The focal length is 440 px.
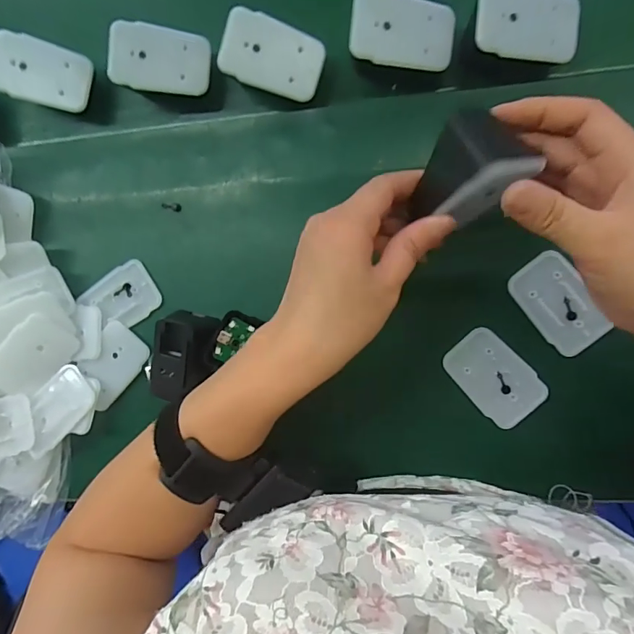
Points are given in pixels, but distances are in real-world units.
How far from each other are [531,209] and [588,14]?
1.831 ft

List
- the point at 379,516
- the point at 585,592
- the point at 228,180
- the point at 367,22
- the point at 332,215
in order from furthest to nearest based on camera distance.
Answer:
the point at 228,180, the point at 367,22, the point at 332,215, the point at 379,516, the point at 585,592

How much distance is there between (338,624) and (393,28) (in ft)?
1.08

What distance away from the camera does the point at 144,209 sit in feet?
1.14

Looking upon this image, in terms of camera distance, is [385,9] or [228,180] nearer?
[385,9]

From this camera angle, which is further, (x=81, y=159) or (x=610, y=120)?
(x=81, y=159)

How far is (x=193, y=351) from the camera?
0.31 metres

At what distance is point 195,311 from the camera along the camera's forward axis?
351mm

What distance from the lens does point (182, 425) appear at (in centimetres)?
24.7

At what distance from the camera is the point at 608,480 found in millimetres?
307

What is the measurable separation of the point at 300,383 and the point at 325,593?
3.68 inches

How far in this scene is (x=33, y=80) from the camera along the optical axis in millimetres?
322

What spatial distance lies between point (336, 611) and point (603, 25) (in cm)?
71.9

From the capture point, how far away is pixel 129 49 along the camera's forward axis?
306 mm

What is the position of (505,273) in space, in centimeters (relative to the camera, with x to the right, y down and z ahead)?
(13.4, -3.1, 31.4)

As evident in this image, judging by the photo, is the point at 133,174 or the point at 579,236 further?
the point at 133,174

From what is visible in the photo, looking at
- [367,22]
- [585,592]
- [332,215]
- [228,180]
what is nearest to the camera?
[585,592]

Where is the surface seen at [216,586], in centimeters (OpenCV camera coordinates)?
(-4.2, 11.2, 18.3)

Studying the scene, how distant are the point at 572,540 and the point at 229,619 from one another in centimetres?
15.2

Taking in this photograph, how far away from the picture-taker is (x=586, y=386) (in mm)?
312

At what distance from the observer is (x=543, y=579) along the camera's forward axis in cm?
16.9

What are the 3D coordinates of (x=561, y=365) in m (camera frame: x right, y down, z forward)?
(0.174, 0.035, 0.315)

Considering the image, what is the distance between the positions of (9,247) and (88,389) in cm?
12.8
